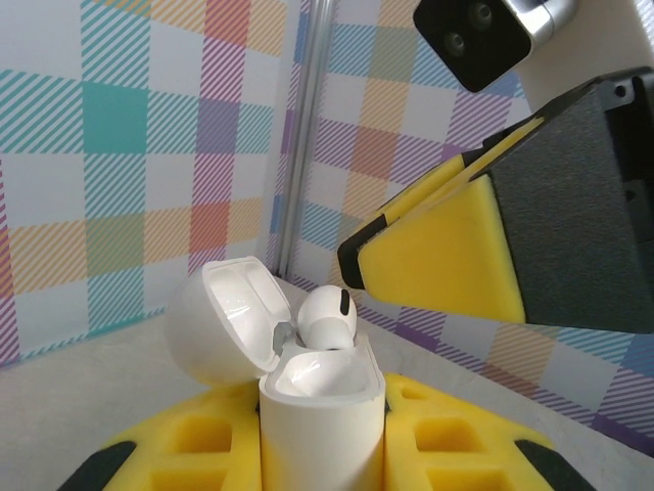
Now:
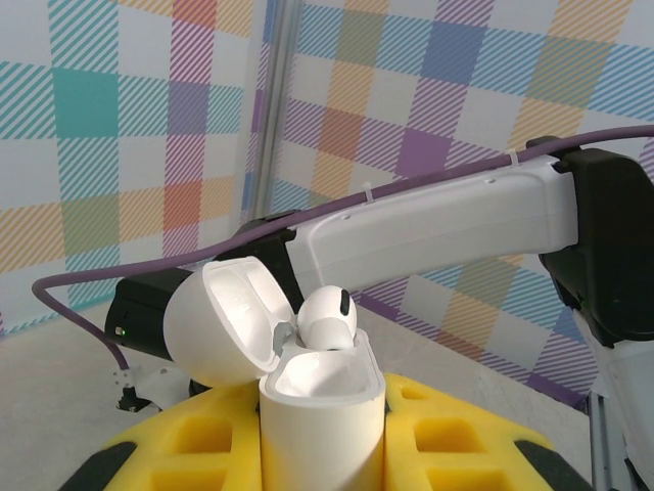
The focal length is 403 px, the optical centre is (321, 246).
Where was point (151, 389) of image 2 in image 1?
hidden
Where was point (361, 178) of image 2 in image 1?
hidden
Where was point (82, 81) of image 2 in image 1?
[111, 95]
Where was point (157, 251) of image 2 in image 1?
[182, 274]
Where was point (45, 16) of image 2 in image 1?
[77, 30]
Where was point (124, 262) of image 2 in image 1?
[147, 285]
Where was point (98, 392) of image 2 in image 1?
[113, 426]
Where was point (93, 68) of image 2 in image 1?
[123, 82]
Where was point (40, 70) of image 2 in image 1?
[70, 83]
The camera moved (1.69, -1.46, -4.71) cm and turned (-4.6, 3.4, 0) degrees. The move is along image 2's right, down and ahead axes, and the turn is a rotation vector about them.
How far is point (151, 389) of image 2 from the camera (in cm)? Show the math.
Same point in image 1: hidden, so can't triangulate
Depth ≈ 36.3 cm
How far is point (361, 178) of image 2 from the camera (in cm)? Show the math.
Same point in image 1: hidden, so can't triangulate
Depth ≈ 80.6 cm
